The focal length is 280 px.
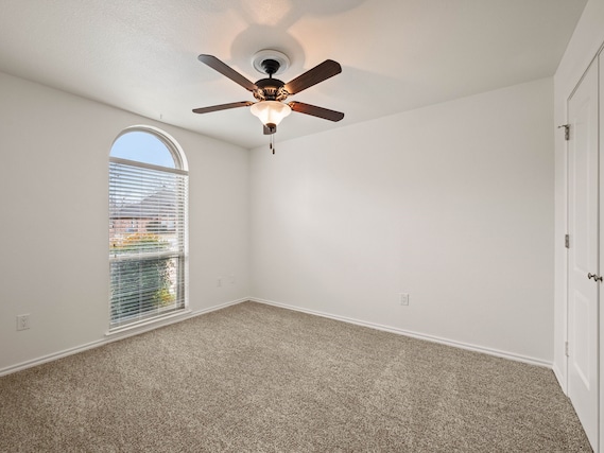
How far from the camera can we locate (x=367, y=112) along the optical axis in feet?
10.1

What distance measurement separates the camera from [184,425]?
5.45ft

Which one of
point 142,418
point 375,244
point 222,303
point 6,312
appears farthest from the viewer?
point 222,303

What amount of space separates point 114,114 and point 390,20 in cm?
274

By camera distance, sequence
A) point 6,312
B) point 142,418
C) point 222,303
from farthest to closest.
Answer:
point 222,303, point 6,312, point 142,418

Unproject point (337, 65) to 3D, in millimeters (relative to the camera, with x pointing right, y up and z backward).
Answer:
(185, 865, -1514)

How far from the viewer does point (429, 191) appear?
295cm

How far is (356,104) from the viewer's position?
9.34 ft

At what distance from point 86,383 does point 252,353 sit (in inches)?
50.3

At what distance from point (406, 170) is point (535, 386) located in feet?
6.92

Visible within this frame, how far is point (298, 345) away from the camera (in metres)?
2.81

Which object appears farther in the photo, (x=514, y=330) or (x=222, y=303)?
(x=222, y=303)

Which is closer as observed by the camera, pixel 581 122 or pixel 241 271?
pixel 581 122

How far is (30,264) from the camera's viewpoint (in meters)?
2.32

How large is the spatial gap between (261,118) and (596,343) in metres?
2.32

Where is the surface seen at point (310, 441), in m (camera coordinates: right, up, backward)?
(0.04, -1.19, -1.56)

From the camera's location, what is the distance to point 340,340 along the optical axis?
2.93 m

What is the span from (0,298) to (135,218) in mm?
1273

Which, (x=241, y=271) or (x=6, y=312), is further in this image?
(x=241, y=271)

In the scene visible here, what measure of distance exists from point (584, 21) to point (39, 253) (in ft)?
13.8

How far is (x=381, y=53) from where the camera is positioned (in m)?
2.01

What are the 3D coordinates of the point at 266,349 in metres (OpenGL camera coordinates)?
(-0.34, -1.19, -2.70)

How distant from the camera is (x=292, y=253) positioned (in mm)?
3992
